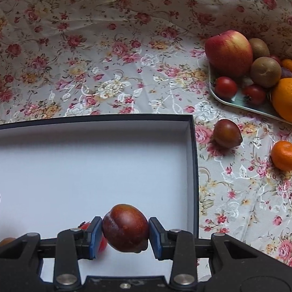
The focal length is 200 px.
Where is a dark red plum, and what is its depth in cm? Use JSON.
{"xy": [125, 228], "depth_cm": 11.9}
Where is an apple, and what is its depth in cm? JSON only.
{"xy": [228, 52], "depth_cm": 20.8}
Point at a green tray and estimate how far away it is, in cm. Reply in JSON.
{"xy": [255, 109], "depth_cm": 24.0}
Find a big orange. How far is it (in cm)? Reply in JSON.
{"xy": [291, 100], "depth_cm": 18.7}
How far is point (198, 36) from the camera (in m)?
0.278
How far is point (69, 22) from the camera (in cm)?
25.2
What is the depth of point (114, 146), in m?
0.249
